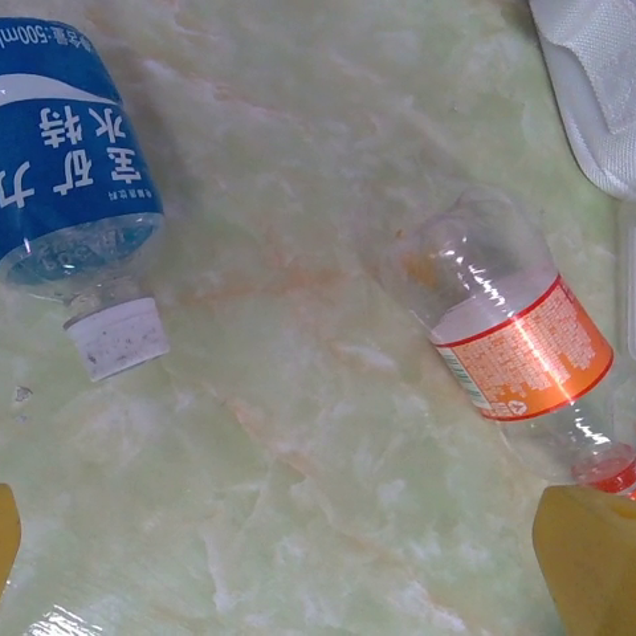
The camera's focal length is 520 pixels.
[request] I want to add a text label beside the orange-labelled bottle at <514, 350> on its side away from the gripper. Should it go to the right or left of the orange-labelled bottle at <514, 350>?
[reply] Right.
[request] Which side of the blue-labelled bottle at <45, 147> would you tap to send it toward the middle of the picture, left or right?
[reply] Left.
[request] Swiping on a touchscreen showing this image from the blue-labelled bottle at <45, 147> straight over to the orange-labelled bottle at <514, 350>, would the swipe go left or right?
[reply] Right.
